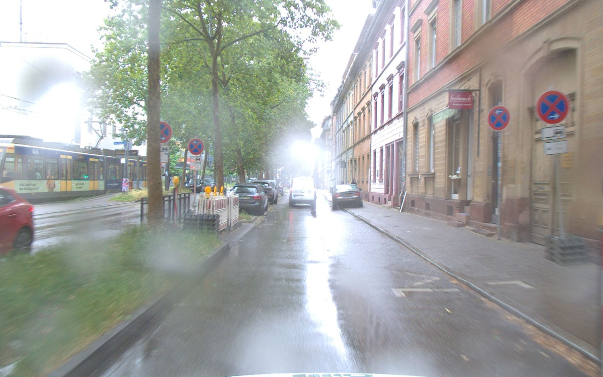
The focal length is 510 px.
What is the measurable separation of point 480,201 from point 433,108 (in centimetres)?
606

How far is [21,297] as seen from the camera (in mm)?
5124

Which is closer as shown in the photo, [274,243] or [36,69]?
[274,243]

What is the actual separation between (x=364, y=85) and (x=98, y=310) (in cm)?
3827

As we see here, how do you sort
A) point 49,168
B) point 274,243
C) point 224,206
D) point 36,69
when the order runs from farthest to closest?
point 36,69 > point 49,168 > point 224,206 > point 274,243

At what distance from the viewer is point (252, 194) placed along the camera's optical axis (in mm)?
23374

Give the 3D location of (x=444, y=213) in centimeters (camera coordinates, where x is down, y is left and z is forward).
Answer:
(95, -485, 1783)

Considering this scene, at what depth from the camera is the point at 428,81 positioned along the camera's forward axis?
68.0 ft

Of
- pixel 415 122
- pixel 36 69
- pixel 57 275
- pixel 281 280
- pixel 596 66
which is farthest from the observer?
pixel 36 69

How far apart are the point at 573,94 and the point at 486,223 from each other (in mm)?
4839

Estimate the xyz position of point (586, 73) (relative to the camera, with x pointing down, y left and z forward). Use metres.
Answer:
(-1.91, -5.02, 9.09)

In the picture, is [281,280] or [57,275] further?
[281,280]

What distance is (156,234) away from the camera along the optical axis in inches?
427

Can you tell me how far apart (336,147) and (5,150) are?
166ft

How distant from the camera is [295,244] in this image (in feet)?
41.8

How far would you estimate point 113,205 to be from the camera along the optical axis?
27.7 meters

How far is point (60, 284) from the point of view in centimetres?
614

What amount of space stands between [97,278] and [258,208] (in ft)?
53.8

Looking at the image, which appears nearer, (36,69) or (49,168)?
(49,168)

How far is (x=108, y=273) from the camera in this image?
6.76m

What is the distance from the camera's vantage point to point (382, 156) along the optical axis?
106 ft

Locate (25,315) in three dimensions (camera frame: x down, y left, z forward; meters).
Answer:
(1.24, 2.82, 5.10)

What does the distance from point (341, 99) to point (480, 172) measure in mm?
47316
